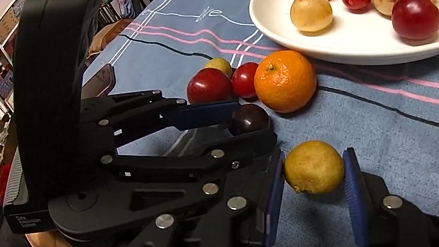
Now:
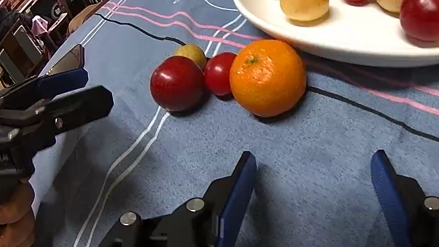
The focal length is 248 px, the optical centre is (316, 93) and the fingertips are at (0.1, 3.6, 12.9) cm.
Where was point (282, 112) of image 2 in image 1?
[298, 108]
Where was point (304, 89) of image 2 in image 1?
[314, 88]
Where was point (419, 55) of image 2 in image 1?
[410, 53]
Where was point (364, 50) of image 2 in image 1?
[363, 52]
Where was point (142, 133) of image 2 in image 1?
[180, 136]
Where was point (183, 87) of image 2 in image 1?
[217, 92]
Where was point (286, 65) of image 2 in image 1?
[299, 70]
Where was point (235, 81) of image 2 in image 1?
[259, 85]
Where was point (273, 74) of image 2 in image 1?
[289, 78]
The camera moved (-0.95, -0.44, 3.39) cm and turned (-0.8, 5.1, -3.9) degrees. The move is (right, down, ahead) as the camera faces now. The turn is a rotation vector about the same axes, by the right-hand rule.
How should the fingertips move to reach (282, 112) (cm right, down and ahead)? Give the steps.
Match in image 1: (298, 108)
Lens distortion: small
With the camera's turn undone = (298, 108) rotated by (0.8, -5.1, 3.9) degrees = (275, 103)
Disparity in y = 103 - 112 = -9 px, too small to triangulate
Depth: about 13.9 cm
Right of the camera = (x - centre x) * depth / focal length = (282 - 316) * 13.9 / 248 = -1.9 cm
Down from the camera = (y - centre y) * depth / focal length = (112 - 93) * 13.9 / 248 = 1.1 cm
Offset = (right, down, depth) - fingertips = (-1.9, 1.1, 13.9) - (0.1, 3.6, 12.9) = (-2.0, -2.5, 1.0) cm
Between the fingers? no
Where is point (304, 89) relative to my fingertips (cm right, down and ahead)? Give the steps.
Match in image 1: (314, 88)
Lens distortion: too large to triangulate
Depth: about 14.3 cm
Right of the camera = (x - centre x) * depth / focal length = (304 - 316) * 14.3 / 248 = -0.7 cm
Down from the camera = (y - centre y) * depth / focal length = (89 - 93) * 14.3 / 248 = -0.2 cm
Offset = (right, down, depth) - fingertips = (-0.7, -0.2, 14.3) - (0.1, 3.6, 12.9) = (-0.8, -3.8, 1.4) cm
Between the fingers? no
